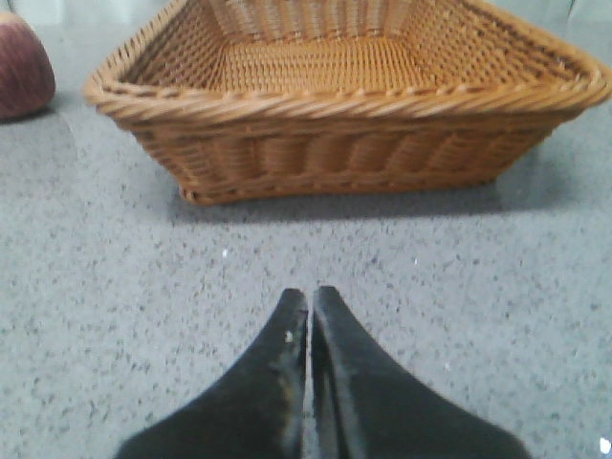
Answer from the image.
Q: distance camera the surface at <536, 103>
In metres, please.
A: 0.198 m.
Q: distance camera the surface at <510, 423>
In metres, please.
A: 0.148 m.
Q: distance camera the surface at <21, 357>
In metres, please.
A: 0.172 m.
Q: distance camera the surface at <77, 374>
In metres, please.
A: 0.165 m.
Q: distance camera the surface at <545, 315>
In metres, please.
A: 0.185 m.
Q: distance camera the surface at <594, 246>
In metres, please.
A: 0.220 m.
